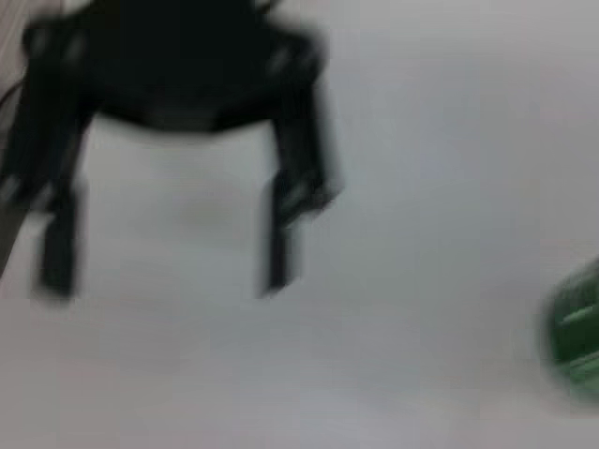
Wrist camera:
- How far does the camera sit from the surface at column 307, row 288?
A) 10.8 inches B) 20.9 inches
- A) 10.8 inches
- Given the surface at column 370, row 396 and the surface at column 439, row 179, return the one closer to the camera.
A) the surface at column 439, row 179 B) the surface at column 370, row 396
- B) the surface at column 370, row 396
- How long would a straight line from the surface at column 439, row 179 to the surface at column 81, row 176 be?
A) 3.8 inches B) 2.0 inches C) 1.0 inches D) 7.3 inches
- D) 7.3 inches
- For this image, is the surface at column 534, row 85 less than 21 inches away from the camera?
A) No B) Yes
- B) Yes
- Between the surface at column 559, row 93 and the surface at column 561, row 230, how far is it?
A) 0.8 inches B) 3.4 inches C) 1.6 inches
- B) 3.4 inches
- Estimate how far the surface at column 370, row 396 lies from the surface at column 534, row 85 in the physical scene.
A) 3.8 inches B) 8.0 inches
- B) 8.0 inches
